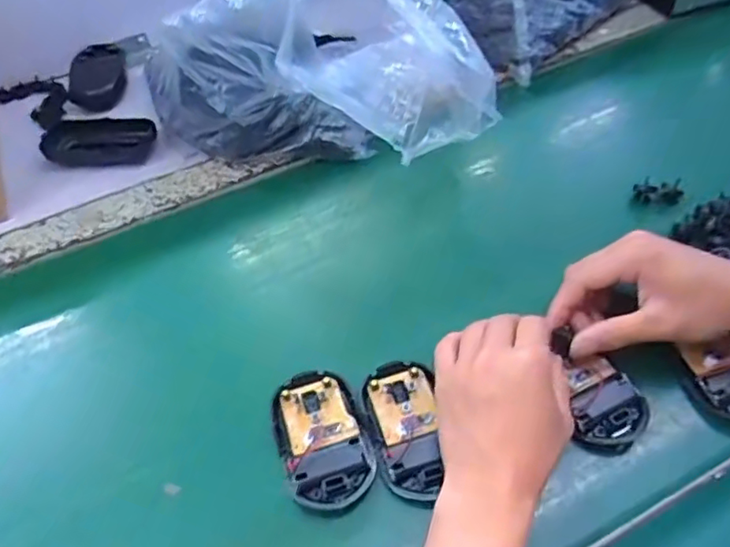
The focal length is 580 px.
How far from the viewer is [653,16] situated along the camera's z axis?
0.694 metres

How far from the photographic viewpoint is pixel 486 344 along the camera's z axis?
35.9 cm

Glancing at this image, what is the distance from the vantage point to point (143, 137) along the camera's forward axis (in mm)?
597

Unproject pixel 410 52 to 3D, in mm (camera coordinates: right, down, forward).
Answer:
(39, -192, 507)

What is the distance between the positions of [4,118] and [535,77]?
0.597 meters

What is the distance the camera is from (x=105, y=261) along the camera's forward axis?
0.500 m

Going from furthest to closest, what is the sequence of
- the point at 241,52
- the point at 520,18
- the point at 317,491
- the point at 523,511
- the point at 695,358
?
the point at 520,18
the point at 241,52
the point at 695,358
the point at 317,491
the point at 523,511

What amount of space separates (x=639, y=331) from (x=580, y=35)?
417mm

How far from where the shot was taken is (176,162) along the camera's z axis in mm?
586

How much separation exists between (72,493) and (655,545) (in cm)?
45.4

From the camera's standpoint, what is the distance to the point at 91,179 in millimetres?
616

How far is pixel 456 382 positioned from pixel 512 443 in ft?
0.163

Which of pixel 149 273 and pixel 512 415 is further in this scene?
pixel 149 273

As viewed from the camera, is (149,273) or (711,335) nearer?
(711,335)

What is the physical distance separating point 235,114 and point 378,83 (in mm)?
134

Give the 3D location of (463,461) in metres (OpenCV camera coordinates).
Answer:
(0.055, 0.105, 0.326)

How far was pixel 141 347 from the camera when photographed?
1.700ft

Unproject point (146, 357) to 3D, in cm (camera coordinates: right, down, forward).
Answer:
(-19.6, 7.5, 52.1)

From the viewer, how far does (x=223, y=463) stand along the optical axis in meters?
0.543

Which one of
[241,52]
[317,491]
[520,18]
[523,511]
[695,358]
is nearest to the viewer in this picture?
[523,511]

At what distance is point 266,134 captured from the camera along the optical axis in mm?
550

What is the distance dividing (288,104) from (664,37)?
47.2 cm

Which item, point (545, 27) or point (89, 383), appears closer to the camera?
point (89, 383)
